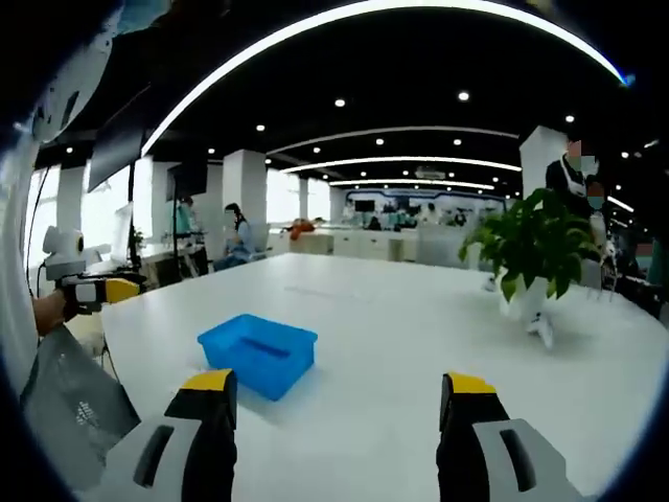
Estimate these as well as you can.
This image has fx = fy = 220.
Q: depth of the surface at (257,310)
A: 0.49 metres
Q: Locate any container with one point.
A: (258,357)
